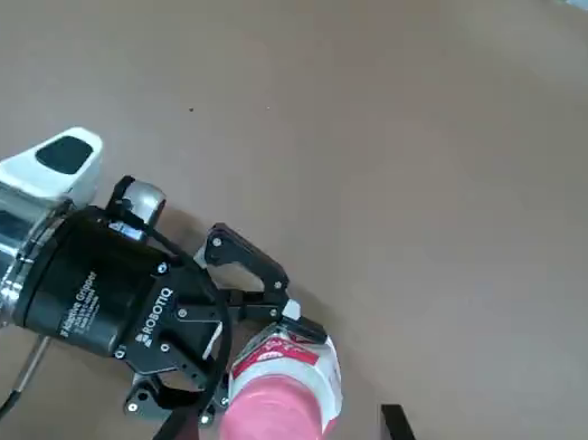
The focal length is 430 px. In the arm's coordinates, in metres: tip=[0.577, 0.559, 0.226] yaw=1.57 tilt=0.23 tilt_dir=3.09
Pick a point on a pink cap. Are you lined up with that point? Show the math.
Pink cap: at (271, 430)
Spot straight below the gripper: (293, 410)
Offset right in the image: about -0.009 m
Offset up in the image: about -0.008 m
Image right, in the arm's axes = (cos(yaw), sin(yaw)) = (cos(1.57), sin(1.57)) = (0.001, 1.000)
Image up, in the arm's axes = (-sin(yaw), cos(yaw)) = (-1.000, 0.001)
Move = offset right * image right + offset up * image up = -0.009 * (0.001, 1.000) + (-0.008) * (-1.000, 0.001) = (0.008, -0.009) m
New position = tip + move = (0.577, 0.559) + (0.008, -0.009) = (0.585, 0.550) m
Distance to move = sqrt(0.008^2 + (-0.009)^2) = 0.012 m
Lined up (within 0.02 m)? 0.012 < 0.02, so yes
